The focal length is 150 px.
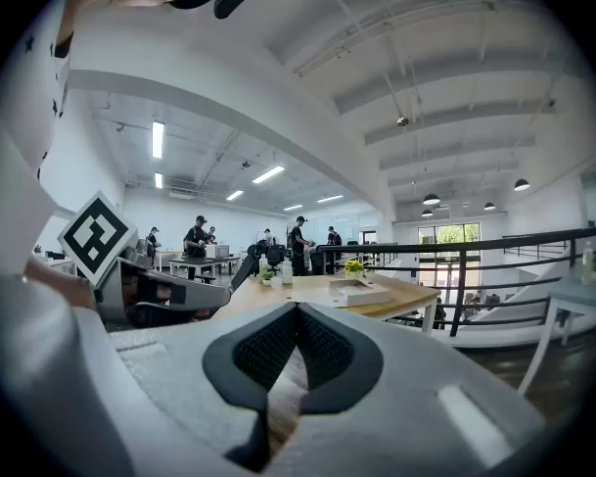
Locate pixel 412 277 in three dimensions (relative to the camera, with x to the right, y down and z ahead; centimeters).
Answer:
(521.2, 185.4, 570.4)

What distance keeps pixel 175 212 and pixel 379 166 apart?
23.165 feet

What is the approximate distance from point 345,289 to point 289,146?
1.517 metres

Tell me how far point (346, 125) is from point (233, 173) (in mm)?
3725

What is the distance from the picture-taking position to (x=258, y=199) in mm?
5880

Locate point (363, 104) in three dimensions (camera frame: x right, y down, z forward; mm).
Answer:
(1111, -2263, 1835)

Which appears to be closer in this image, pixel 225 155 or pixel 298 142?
pixel 298 142

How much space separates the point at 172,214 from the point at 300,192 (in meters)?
4.987

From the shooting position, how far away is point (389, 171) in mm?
4209

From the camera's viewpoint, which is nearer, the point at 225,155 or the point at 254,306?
the point at 254,306

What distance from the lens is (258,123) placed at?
1.116 m

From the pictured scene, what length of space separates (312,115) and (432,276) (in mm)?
7629

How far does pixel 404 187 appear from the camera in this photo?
16.195 ft

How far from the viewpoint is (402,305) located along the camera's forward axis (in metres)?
0.576

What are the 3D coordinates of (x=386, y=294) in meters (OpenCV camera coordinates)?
(0.421, 0.273, 0.632)

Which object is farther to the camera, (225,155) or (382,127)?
(225,155)

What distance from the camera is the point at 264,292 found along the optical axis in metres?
0.857

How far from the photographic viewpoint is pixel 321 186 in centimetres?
561.2

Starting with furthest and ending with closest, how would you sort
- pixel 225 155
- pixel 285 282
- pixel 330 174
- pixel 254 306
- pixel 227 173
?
pixel 227 173, pixel 225 155, pixel 330 174, pixel 285 282, pixel 254 306

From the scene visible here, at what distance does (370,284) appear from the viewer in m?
0.774

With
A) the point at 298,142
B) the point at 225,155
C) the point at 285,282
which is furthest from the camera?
the point at 225,155

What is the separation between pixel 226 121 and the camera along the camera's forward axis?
104.4 cm

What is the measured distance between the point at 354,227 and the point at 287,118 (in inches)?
187.62
